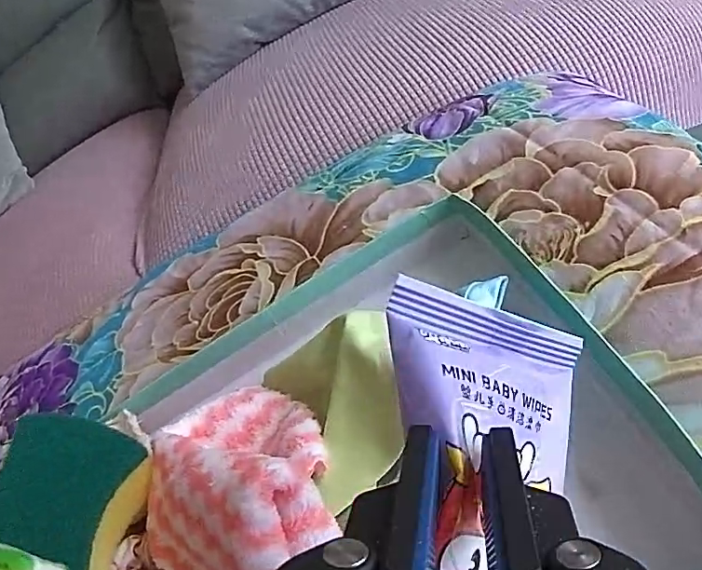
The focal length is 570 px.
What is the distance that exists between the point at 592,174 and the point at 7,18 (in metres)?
1.07

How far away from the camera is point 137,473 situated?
0.774 feet

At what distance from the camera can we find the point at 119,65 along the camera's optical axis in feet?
2.99

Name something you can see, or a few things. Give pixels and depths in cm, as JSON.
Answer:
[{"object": "purple baby wipes pack", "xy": [490, 372], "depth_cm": 14.3}]

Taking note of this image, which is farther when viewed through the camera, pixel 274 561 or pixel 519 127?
pixel 519 127

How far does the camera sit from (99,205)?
0.68 meters

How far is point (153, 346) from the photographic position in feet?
1.29

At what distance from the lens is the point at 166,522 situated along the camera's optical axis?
229mm

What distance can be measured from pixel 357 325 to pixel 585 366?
0.10 metres

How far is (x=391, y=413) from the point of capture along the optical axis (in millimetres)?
225

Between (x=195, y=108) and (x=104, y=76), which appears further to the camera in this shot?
(x=104, y=76)

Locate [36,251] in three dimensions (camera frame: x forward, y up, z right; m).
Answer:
(0.647, 0.043, -0.401)

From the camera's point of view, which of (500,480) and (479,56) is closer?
(500,480)

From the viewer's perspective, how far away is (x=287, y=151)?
52.0 cm

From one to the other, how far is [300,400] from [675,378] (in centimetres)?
17.1

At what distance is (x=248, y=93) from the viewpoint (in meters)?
0.64

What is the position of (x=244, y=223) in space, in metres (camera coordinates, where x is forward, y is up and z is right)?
(0.450, 0.048, -0.085)

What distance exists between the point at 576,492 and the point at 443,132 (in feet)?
0.95
